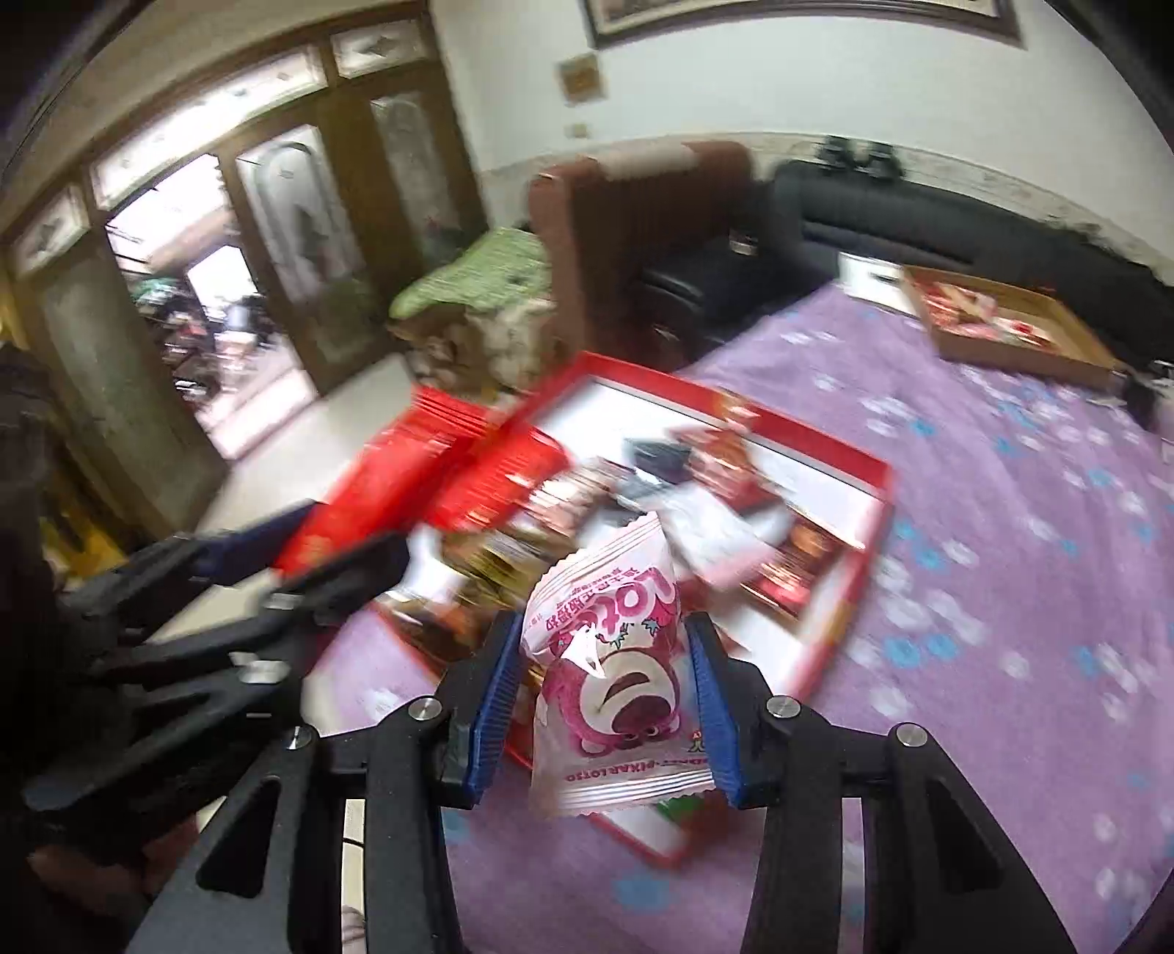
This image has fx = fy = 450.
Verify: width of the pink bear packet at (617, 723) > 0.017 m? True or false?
True.
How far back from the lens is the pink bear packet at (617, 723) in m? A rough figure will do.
0.09 m.
